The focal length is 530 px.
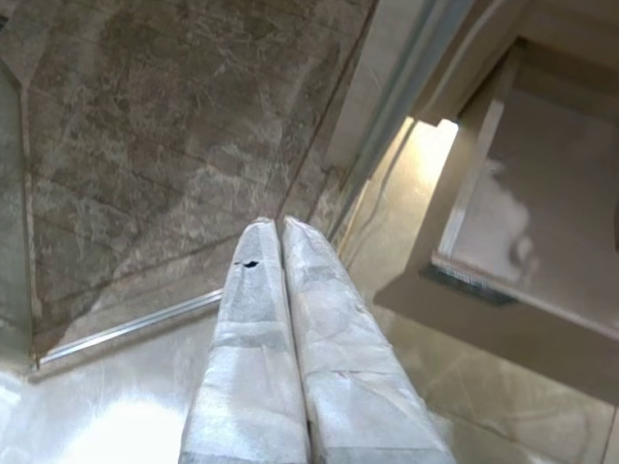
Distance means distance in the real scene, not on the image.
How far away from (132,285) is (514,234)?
0.573 metres

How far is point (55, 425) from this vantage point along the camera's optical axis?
75.7 cm

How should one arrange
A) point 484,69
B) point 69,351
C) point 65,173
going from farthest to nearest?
1. point 65,173
2. point 69,351
3. point 484,69

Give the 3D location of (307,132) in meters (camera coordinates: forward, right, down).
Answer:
(1.001, -0.011, -0.183)

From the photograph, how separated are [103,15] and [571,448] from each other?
3.760 ft

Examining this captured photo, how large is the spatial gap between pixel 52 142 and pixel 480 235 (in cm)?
71.4

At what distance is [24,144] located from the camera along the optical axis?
2.905ft

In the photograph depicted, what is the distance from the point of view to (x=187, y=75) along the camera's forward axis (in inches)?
39.34

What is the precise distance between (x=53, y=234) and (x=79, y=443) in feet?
1.117

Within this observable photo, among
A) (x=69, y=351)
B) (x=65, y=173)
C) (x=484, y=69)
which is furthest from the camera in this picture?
(x=65, y=173)

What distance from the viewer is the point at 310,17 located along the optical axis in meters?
1.097

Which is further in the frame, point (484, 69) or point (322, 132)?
point (322, 132)

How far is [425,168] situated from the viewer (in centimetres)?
99.9

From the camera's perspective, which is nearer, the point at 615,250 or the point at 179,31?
the point at 615,250

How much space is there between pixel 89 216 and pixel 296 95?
44.1 cm

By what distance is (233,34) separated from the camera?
105.0 cm

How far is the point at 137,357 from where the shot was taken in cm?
81.4

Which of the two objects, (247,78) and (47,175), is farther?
(247,78)

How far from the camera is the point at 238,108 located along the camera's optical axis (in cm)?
99.3

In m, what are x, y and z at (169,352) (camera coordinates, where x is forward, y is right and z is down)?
(0.827, -0.226, 0.192)

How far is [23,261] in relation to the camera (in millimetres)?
770

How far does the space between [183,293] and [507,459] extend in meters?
0.604

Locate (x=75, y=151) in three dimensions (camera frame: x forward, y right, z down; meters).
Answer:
(0.906, -0.416, -0.145)
